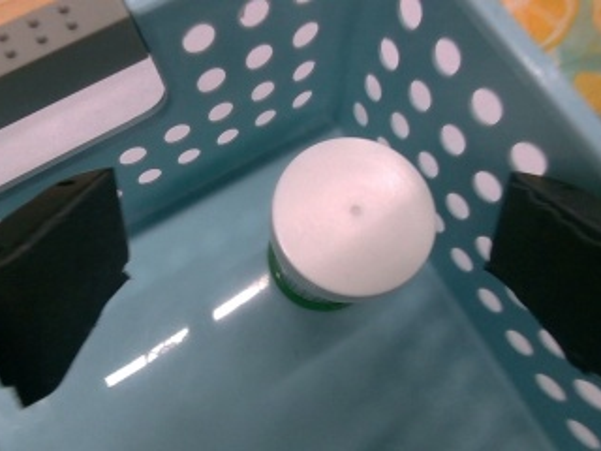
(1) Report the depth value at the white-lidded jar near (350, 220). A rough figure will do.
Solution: The camera is 0.10 m from the white-lidded jar near (350, 220).
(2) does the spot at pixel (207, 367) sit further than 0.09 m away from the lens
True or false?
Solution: true
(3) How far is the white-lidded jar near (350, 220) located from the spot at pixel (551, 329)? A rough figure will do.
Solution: Close to 0.05 m.
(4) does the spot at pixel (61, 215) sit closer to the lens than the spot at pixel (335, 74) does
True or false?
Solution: true
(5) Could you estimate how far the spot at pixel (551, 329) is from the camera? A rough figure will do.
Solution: Somewhere near 0.07 m.
